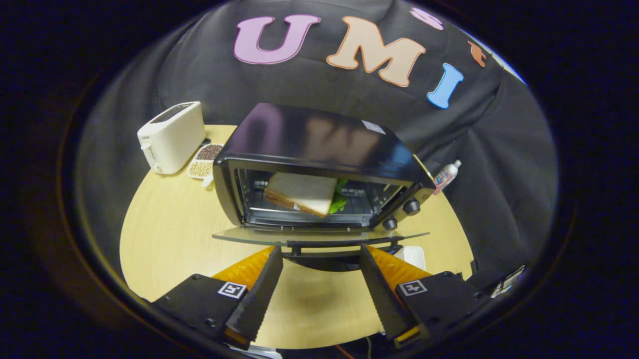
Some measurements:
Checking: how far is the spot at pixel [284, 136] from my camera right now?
8.2 inches.

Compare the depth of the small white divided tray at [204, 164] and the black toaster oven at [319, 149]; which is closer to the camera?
The black toaster oven.

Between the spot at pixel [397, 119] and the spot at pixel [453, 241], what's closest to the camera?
The spot at pixel [453, 241].

